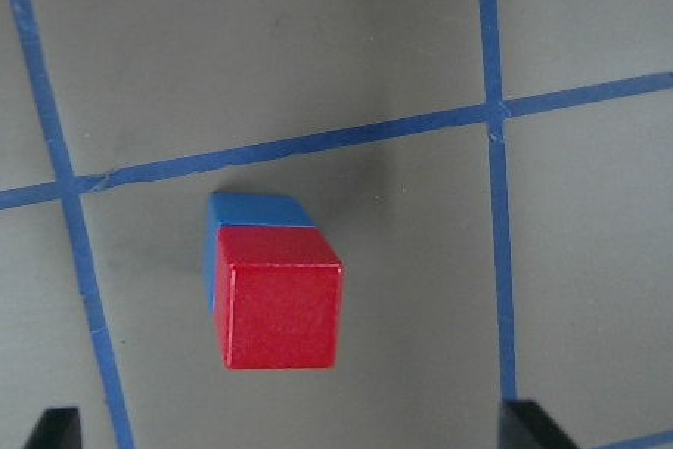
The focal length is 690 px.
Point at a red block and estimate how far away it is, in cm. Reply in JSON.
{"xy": [279, 278], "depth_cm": 28.4}
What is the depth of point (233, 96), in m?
0.36
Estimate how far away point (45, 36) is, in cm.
34.1
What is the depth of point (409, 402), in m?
0.42
